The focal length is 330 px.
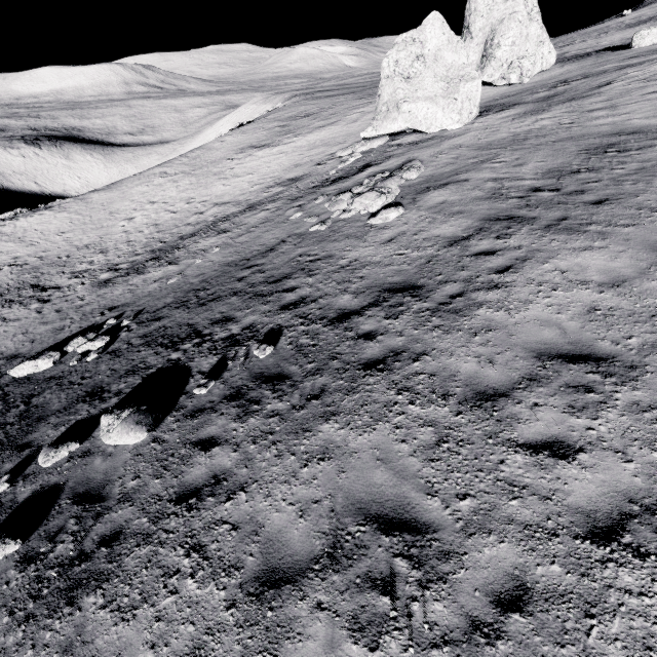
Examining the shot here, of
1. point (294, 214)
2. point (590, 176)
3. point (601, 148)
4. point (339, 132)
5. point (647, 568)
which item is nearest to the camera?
point (647, 568)

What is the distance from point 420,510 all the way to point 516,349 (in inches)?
137

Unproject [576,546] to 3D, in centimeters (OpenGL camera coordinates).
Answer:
(278, -245, -369)

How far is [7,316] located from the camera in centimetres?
2088

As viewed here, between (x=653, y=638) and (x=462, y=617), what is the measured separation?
5.43 ft

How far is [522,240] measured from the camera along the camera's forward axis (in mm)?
8773

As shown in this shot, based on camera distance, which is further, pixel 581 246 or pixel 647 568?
pixel 581 246

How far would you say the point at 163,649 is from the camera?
3.99 meters

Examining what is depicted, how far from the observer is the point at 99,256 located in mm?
26859

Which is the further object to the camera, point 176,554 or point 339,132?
point 339,132

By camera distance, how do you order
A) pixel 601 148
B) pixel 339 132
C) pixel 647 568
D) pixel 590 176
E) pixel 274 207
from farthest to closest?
pixel 339 132, pixel 274 207, pixel 601 148, pixel 590 176, pixel 647 568

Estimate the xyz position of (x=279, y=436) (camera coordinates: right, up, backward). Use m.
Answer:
(-0.90, -2.01, -6.08)

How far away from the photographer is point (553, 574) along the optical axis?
3557 millimetres

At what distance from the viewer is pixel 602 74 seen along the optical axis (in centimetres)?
2019

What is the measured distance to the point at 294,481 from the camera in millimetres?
5254

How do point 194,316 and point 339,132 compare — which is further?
point 339,132

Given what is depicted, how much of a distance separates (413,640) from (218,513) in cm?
317

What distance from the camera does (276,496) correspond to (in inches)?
203

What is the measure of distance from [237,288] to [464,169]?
1085cm

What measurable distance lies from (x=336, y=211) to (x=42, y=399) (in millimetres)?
13092

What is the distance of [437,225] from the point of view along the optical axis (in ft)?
35.6

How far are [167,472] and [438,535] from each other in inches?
193

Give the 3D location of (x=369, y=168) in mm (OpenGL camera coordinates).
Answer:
(2407, 9476, -19500)
